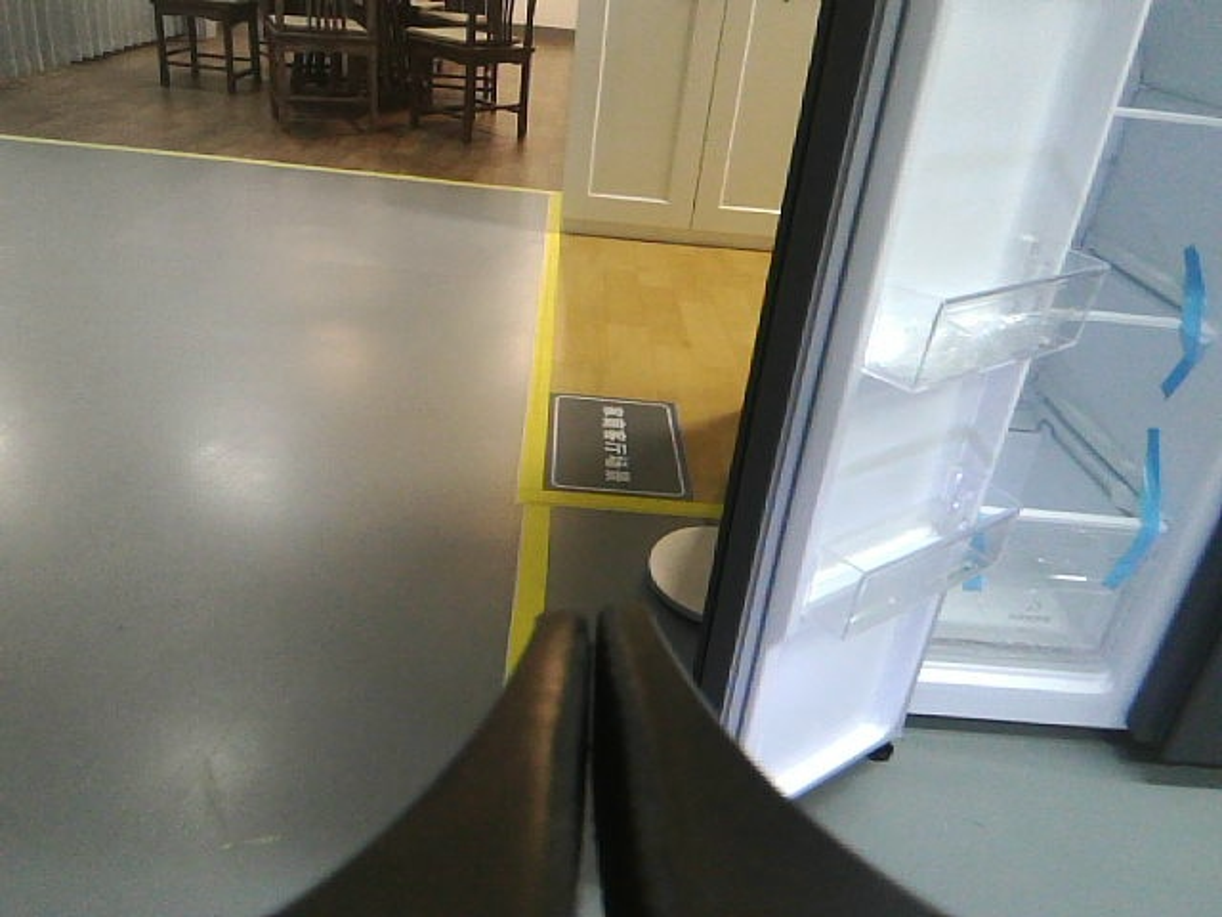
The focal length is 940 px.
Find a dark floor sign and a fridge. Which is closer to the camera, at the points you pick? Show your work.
Dark floor sign: pixel (613, 444), depth ~ 210.6 cm
Fridge: pixel (974, 501), depth ~ 108.7 cm
Compare the depths: 108.7 < 210.6
Closer to the camera: fridge
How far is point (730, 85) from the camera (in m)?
3.394
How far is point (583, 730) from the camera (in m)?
0.091
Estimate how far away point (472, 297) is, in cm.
286.1
